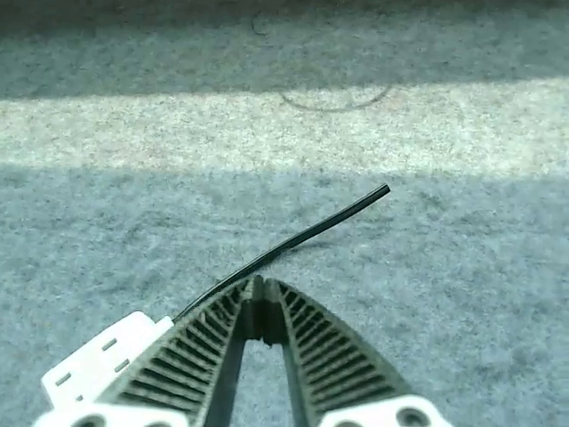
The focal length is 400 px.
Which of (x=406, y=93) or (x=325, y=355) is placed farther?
(x=406, y=93)

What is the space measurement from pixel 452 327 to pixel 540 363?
38 millimetres

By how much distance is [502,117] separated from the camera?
255 millimetres

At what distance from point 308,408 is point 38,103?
0.32 m

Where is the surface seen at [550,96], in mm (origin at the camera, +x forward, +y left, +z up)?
(261, -166, 76)

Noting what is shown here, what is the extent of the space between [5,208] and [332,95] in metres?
0.22

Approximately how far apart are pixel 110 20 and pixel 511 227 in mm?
359

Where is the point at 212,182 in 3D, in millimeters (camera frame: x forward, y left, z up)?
(245, 50, 19)

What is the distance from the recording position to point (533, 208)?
0.715 ft

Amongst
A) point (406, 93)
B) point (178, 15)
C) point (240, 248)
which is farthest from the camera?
point (178, 15)

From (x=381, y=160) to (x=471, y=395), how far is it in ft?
0.44

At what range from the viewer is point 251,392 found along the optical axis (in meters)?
0.18

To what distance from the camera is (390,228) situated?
0.716 feet

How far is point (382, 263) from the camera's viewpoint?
0.21 metres

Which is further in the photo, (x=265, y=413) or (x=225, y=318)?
(x=265, y=413)

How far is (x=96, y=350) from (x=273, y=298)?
106 mm

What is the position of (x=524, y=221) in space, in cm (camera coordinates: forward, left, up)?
(21.4, -12.2, -0.4)

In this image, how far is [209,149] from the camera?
0.26 m

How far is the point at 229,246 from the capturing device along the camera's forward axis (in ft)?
0.72

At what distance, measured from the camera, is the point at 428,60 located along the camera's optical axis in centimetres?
29.1

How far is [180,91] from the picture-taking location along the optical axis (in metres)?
0.29

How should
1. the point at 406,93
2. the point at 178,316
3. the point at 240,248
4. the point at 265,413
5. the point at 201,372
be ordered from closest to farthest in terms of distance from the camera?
the point at 201,372
the point at 265,413
the point at 178,316
the point at 240,248
the point at 406,93

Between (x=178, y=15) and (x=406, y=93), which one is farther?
(x=178, y=15)
